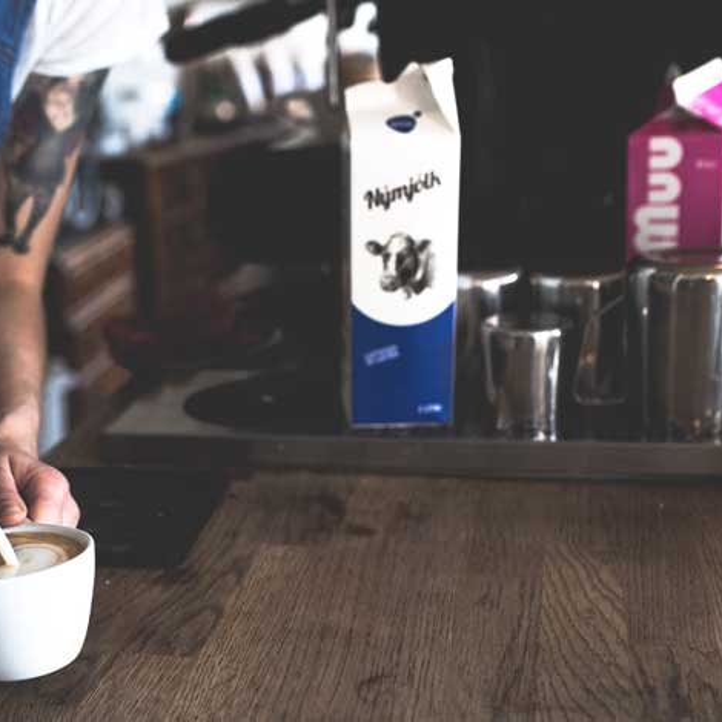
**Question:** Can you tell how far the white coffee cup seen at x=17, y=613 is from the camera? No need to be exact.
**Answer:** Estimated at 0.97 m.

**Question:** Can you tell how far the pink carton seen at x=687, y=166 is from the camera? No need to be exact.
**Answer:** Estimated at 1.28 m.

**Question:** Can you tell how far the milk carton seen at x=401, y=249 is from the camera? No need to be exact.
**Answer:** Estimated at 1.21 m.

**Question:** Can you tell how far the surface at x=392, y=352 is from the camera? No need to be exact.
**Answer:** Estimated at 1.24 m.

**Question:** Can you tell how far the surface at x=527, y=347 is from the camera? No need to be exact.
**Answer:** Estimated at 1.21 m.

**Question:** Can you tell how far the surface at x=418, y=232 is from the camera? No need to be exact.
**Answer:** Estimated at 1.20 m.

